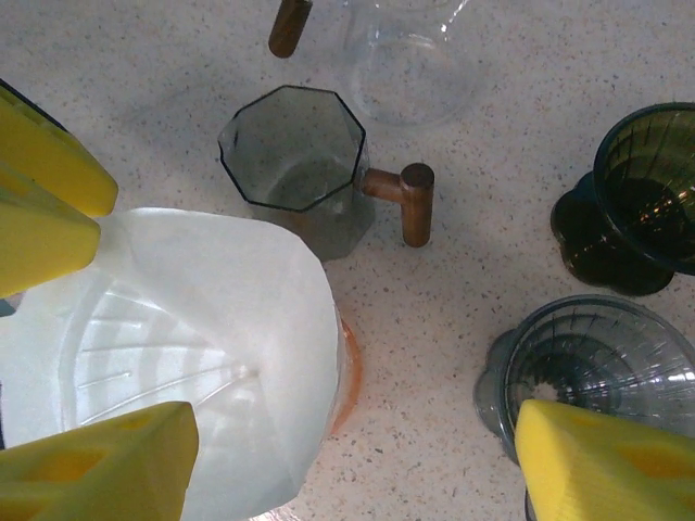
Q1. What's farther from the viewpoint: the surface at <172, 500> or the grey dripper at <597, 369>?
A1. The grey dripper at <597, 369>.

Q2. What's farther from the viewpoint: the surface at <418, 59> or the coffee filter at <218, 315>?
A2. The surface at <418, 59>.

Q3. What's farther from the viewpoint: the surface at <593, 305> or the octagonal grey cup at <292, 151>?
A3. The octagonal grey cup at <292, 151>.

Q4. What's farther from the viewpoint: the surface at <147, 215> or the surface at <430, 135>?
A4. The surface at <430, 135>.

